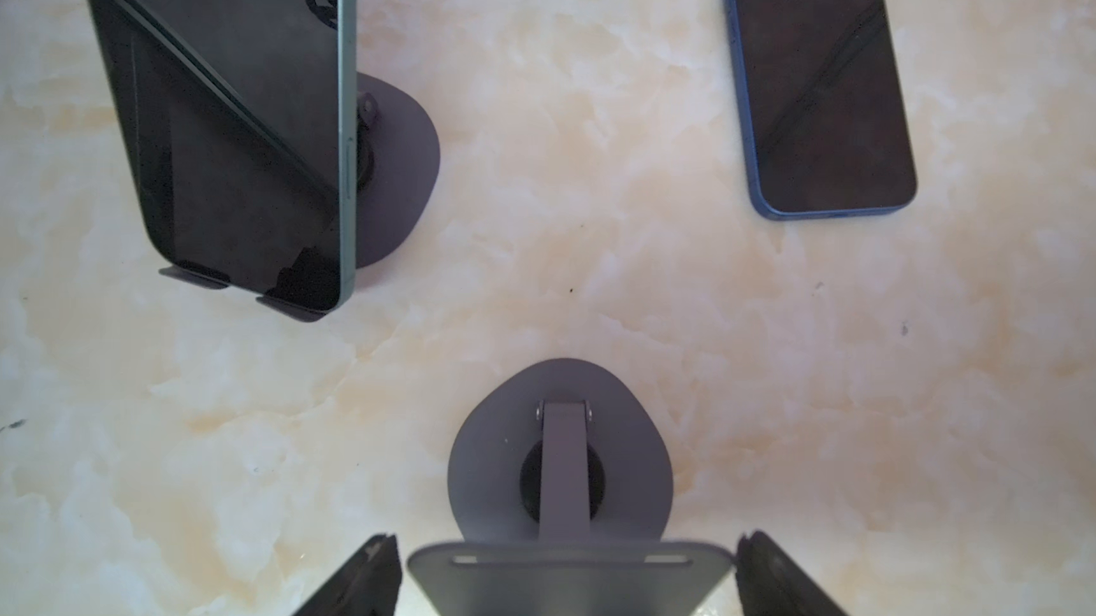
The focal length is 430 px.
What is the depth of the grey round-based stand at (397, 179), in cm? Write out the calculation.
True size ≈ 6.8 cm
Opposite edges: (397, 247), (398, 89)
Apparent size = √((398 - 397)² + (247 - 89)²) = 158 px
Distance = focal length · true size / apparent size = 430 · 6.8 / 158 = 18.5 cm
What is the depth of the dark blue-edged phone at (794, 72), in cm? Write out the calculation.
True size ≈ 7.3 cm
Opposite edges: (736, 80), (894, 60)
Apparent size = √((894 - 736)² + (80 - 60)²) = 159 px
Distance = focal length · true size / apparent size = 430 · 7.3 / 159 = 19.7 cm
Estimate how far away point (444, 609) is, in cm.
9.4
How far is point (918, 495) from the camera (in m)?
0.171
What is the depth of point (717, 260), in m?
0.184
